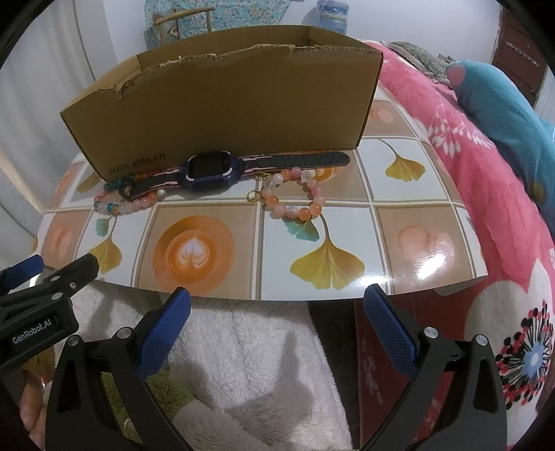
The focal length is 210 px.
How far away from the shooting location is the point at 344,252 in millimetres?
135

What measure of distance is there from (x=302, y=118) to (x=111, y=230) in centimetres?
19.4

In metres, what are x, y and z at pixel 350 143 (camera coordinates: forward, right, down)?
(0.183, 0.072, -0.082)

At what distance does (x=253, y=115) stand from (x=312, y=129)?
52 millimetres

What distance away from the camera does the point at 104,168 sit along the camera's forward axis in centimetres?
17.0

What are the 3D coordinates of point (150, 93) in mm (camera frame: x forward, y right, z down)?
(118, -96, -105)

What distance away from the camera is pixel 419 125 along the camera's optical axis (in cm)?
26.4

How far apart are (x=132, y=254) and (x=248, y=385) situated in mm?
130

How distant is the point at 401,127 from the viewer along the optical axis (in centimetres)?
21.0

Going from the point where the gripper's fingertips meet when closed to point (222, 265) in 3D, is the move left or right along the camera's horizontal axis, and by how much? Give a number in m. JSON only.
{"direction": "left", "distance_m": 0.035}

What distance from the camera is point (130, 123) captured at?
0.14 m

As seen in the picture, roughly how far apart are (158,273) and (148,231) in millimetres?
39

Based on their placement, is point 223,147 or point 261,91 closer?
point 261,91

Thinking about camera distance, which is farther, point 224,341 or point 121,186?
point 121,186

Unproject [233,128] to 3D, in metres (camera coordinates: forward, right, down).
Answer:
(0.165, -0.036, -0.087)

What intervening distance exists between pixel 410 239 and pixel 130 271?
0.21 meters

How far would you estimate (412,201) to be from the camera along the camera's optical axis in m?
0.15

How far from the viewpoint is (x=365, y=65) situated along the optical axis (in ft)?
0.38

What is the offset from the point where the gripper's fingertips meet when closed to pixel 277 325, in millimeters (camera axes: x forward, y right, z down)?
(13, 0, 33)

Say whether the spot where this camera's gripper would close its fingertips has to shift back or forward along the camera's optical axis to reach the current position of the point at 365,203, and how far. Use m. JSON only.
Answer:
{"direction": "forward", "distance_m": 0.026}

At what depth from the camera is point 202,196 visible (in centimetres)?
16.1

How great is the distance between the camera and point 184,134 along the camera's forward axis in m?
0.17

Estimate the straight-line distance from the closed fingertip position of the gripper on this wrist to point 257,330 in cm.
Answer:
3.8

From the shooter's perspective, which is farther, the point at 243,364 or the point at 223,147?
the point at 223,147

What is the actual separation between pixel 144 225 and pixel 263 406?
16.6cm
